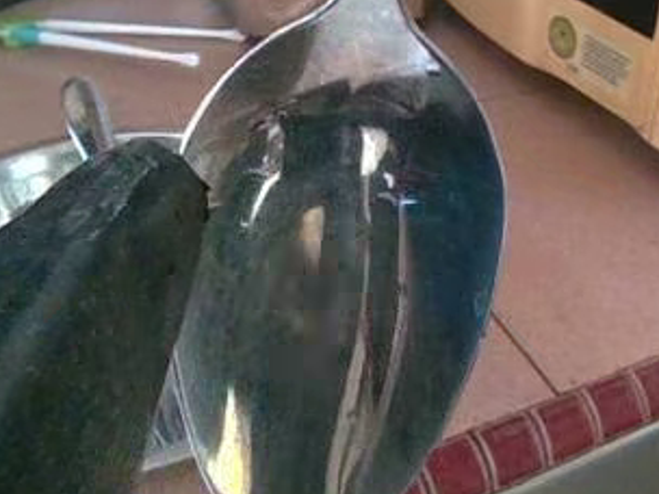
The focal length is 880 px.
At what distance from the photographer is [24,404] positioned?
2.55 inches

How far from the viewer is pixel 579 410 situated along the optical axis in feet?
0.898

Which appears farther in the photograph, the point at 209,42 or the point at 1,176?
the point at 209,42

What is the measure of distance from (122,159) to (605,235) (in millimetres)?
282

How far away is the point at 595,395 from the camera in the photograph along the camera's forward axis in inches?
10.93

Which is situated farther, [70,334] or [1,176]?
[1,176]

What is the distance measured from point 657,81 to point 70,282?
0.308 metres

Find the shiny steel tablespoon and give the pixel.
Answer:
(345, 256)

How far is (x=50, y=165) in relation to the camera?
12.50 inches

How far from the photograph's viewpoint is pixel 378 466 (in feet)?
0.404

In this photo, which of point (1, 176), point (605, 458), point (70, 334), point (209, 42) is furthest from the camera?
point (209, 42)

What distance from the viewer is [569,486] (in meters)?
0.272

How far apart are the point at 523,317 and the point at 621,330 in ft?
0.115

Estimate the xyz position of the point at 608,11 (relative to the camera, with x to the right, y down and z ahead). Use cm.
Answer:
(11.8, -9.9, 34.4)

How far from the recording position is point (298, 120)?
129 mm

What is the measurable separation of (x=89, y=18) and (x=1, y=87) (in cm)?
8.5

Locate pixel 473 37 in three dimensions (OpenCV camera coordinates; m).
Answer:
(0.082, -0.120, 0.476)

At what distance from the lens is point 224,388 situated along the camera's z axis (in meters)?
0.122
